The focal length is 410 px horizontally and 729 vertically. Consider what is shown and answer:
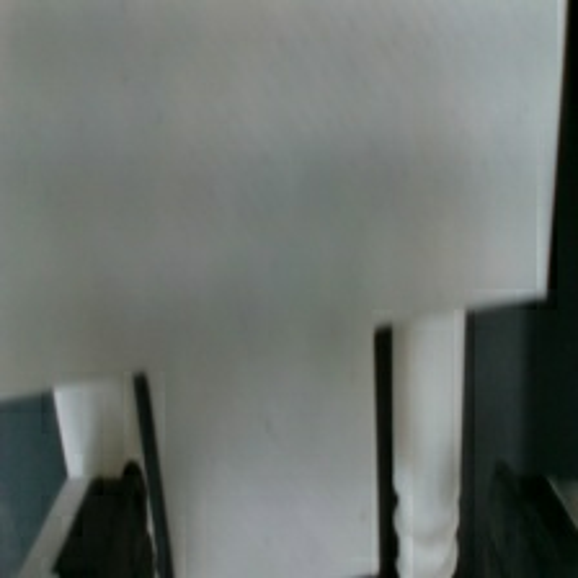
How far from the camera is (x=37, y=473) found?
10.3 cm

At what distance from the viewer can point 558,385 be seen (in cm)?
11.1

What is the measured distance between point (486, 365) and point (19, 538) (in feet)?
0.406

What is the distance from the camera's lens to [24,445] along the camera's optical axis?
10.2cm

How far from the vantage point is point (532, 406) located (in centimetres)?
11.1

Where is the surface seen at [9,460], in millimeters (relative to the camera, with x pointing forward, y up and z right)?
(102, -25, -71)

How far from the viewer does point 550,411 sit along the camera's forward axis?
0.366 ft

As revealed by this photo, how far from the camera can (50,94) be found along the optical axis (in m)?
0.061

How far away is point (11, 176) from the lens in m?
0.062

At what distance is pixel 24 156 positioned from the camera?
62 mm

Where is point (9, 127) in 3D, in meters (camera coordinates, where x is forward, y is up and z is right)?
(0.061, 0.013, -0.042)

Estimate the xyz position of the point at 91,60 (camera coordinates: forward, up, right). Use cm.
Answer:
(6.1, 1.9, -3.0)

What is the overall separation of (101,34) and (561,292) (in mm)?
110

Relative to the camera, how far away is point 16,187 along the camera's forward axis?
0.062 meters

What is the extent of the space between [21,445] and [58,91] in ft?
0.213
